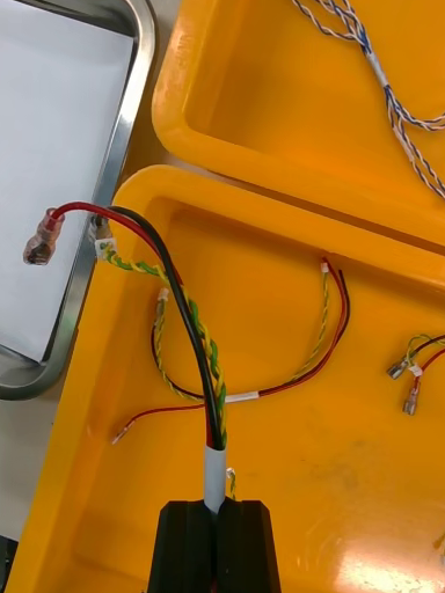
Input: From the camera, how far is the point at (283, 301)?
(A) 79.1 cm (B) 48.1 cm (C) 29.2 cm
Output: (C) 29.2 cm
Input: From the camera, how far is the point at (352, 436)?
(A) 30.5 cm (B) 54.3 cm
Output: (A) 30.5 cm
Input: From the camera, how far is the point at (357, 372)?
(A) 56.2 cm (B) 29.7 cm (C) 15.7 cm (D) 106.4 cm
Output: (B) 29.7 cm
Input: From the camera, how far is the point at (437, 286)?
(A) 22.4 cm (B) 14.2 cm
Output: (A) 22.4 cm
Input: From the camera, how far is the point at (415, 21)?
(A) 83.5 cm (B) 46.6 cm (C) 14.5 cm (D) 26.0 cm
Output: (D) 26.0 cm
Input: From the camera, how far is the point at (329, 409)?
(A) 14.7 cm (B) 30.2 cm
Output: (B) 30.2 cm
